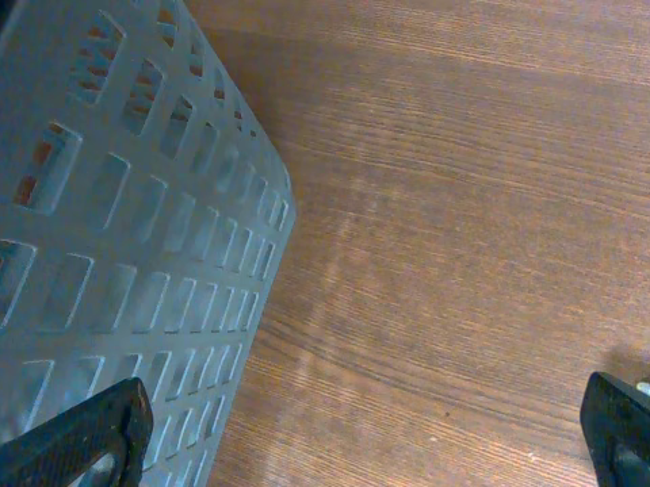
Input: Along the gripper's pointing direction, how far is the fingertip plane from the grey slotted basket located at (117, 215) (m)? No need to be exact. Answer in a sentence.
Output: Along the gripper's pointing direction, the grey slotted basket located at (117, 215) lies ahead of the fingertips by 0.08 meters.
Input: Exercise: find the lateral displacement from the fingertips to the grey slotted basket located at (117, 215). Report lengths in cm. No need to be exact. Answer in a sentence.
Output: The side offset from the fingertips to the grey slotted basket located at (117, 215) works out to 9 centimeters to the left.
